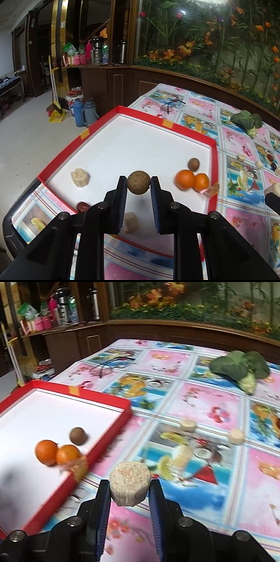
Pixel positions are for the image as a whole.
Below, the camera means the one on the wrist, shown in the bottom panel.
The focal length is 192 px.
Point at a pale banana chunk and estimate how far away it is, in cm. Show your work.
Location: (130, 481)
Edge pixels: (130, 461), (130, 506)
Apparent span = 506 − 461 = 45 px
Actual span ≈ 2.8 cm
Distance = focal length × actual span ÷ apparent span = 192 × 2.8 ÷ 45 = 11.9 cm
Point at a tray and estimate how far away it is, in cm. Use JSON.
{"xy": [99, 400], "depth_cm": 32.5}
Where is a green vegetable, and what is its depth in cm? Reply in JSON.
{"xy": [239, 365], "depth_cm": 33.2}
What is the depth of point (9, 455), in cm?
25.6
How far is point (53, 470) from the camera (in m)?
0.23
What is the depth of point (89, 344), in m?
1.37
